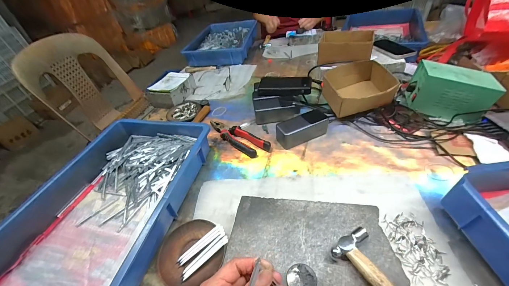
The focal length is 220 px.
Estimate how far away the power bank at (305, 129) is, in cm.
57.1
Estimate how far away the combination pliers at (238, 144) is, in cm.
60.2
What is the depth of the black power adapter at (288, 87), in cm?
67.2
